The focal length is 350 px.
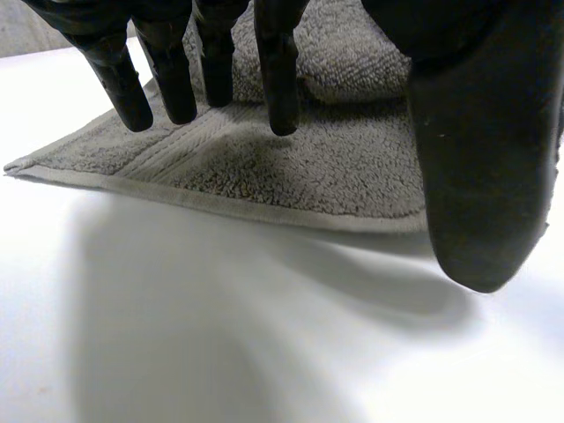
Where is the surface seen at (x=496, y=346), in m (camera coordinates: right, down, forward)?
(0.072, 0.045, 0.116)

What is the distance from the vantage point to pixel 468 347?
0.116 m

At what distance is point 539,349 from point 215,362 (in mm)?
109

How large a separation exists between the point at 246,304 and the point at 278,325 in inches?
0.65

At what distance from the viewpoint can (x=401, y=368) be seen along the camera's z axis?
0.370 feet

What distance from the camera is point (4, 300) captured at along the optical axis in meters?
0.149

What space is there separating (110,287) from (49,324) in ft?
0.083

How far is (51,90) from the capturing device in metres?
0.401

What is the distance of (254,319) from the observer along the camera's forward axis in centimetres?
13.2

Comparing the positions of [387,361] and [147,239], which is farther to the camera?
[147,239]

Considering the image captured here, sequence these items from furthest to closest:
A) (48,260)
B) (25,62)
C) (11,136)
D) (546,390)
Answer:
1. (25,62)
2. (11,136)
3. (48,260)
4. (546,390)

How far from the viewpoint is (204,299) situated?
14.1 centimetres

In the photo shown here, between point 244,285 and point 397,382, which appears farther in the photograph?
point 244,285

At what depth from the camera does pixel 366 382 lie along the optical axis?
110mm

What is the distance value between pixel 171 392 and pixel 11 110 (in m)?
0.385

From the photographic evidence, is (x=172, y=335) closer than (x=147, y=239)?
Yes

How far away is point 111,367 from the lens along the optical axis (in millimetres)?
121

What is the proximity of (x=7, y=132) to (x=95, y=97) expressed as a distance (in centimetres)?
9.5

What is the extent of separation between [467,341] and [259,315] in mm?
74

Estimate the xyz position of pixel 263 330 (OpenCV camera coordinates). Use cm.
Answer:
(-0.7, 4.3, 12.8)

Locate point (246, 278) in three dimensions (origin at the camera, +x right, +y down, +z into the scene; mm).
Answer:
(-16, 27, 147)

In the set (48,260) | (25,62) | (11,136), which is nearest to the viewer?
(48,260)

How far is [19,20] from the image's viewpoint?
1.788 feet
